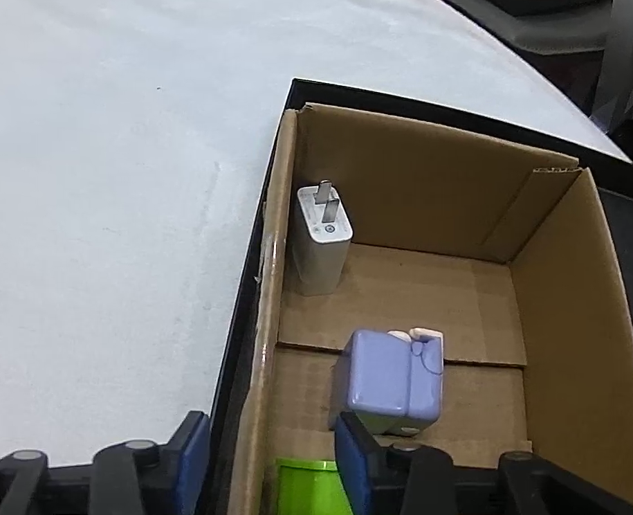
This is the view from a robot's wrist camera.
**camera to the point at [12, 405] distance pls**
221mm.

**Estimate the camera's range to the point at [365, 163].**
About 245mm.

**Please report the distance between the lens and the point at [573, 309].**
The camera is 230mm from the point at [573, 309].

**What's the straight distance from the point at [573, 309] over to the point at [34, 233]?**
They're about 305mm apart.

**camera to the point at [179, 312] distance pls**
It's about 265mm away.

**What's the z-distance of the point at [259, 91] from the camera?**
It's roughly 375mm from the lens.

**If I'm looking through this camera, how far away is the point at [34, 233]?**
Close to 280mm.

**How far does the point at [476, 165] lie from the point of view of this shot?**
Its depth is about 238mm.

